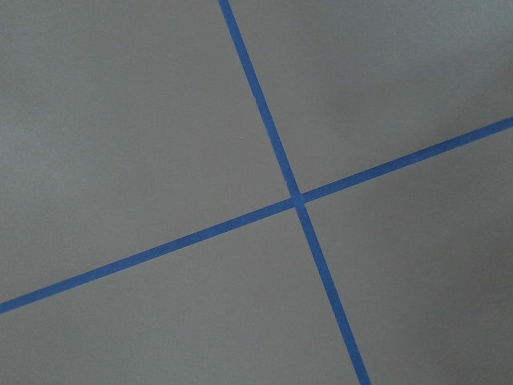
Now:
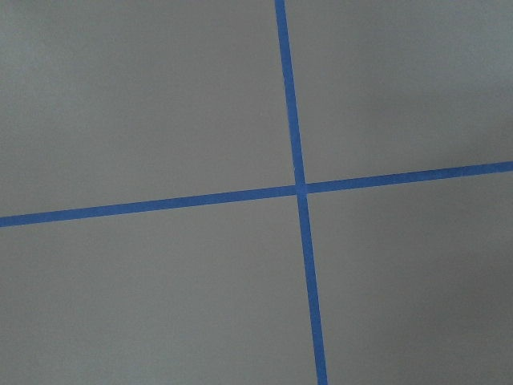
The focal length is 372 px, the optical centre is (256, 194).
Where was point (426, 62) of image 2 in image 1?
[388, 46]
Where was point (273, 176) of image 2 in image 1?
[267, 194]
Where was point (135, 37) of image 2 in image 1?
[103, 94]
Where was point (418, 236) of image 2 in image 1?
[427, 218]
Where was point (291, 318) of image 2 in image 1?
[320, 334]
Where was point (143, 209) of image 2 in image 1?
[147, 258]
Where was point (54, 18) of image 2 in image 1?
[24, 96]
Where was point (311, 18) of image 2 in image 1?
[266, 34]
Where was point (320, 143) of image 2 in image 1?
[304, 150]
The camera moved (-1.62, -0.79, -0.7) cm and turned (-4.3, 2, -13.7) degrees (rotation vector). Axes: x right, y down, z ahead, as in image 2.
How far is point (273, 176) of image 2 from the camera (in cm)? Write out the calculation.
In image 1: (267, 194)
Lens distortion: small
Corrected for the turn = (267, 194) rotated by (4.3, -2, 13.7) degrees = (257, 167)
Disparity in x = 257 - 273 = -16 px
Pixels from centre = 257 - 256 = 1 px
Depth = (focal length × move right - pixels from centre × move ahead) / disparity = (372 × (-1.62) - 1 × (-0.7)) / (-16) = (-602.64 - (-0.7)) / (-16) = -601.94 / (-16) = 37.6 cm
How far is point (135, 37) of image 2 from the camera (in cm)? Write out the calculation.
In image 1: (103, 94)
Lens distortion: small
Corrected for the turn = (103, 94) rotated by (4.3, -2, 13.7) degrees = (116, 25)
Disparity in x = 116 - 135 = -19 px
Pixels from centre = 116 - 256 = -140 px
Depth = (focal length × move right - pixels from centre × move ahead) / disparity = (372 × (-1.62) - (-140) × (-0.7)) / (-19) = (-602.64 - 98) / (-19) = -700.64 / (-19) = 36.9 cm
